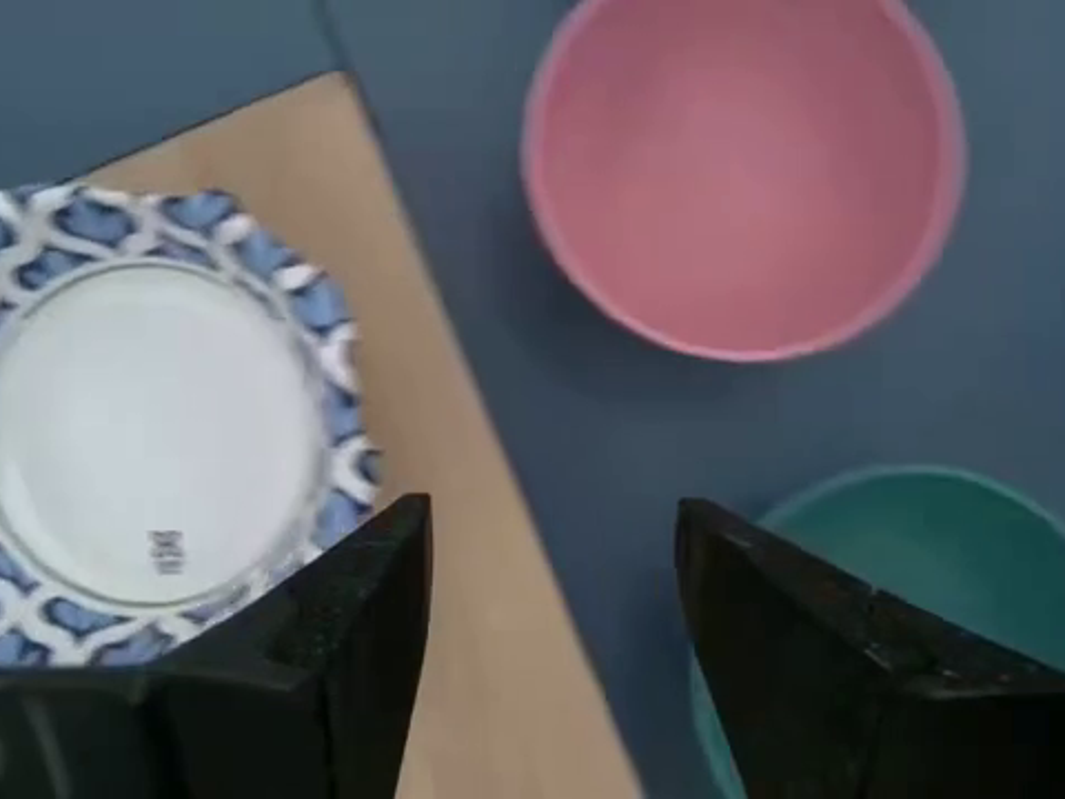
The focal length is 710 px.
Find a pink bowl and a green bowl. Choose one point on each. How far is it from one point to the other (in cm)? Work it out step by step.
Pink bowl: at (744, 143), depth: about 30.5 cm
Green bowl: at (921, 529), depth: about 29.2 cm
Offset in the image plane: about 17.8 cm
Depth offset = 30.5 - 29.2 = 1.3 cm
Distance = sqrt(offset in the image plane^2 + depth offset^2) = sqrt(17.8^2 + 1.3^2) = 17.8 cm
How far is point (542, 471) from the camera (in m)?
0.324
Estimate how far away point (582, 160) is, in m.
0.289
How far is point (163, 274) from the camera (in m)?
0.241
